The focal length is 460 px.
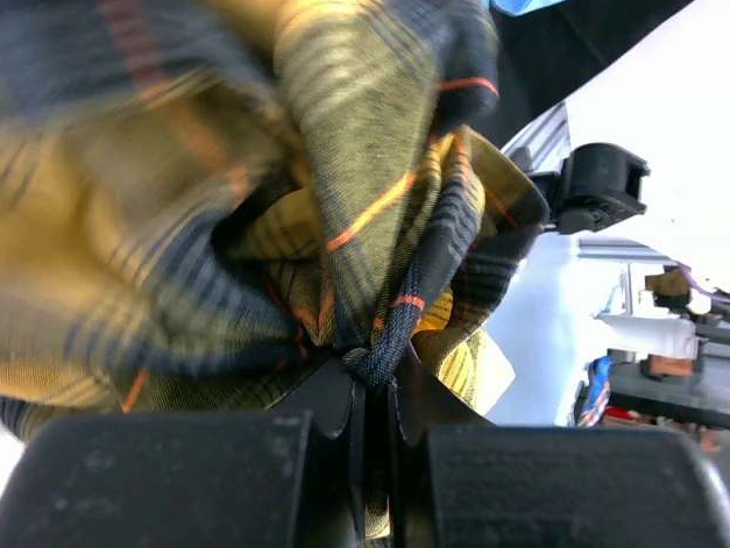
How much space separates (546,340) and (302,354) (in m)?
0.707

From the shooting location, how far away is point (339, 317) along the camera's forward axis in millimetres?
108

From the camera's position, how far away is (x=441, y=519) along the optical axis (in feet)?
0.099

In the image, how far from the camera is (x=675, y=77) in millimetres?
645

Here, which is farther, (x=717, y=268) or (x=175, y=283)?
(x=717, y=268)

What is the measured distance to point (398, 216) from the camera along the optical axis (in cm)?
11.2

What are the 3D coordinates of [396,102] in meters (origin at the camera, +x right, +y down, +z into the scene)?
(0.008, -0.043, 0.113)

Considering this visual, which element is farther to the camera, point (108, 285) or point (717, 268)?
point (717, 268)

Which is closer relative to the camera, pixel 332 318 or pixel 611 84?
pixel 332 318

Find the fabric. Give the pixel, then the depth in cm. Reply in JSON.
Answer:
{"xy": [389, 332], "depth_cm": 10.2}

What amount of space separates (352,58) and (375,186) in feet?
0.101

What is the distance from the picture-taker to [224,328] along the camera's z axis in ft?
0.407

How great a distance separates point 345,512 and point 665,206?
53.6cm

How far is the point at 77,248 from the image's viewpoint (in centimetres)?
12.0

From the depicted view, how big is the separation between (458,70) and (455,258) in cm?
5.1

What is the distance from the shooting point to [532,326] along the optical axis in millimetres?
694

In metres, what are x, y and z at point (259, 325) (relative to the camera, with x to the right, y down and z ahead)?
(-0.029, 0.014, 0.126)

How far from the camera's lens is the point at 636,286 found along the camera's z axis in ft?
3.777
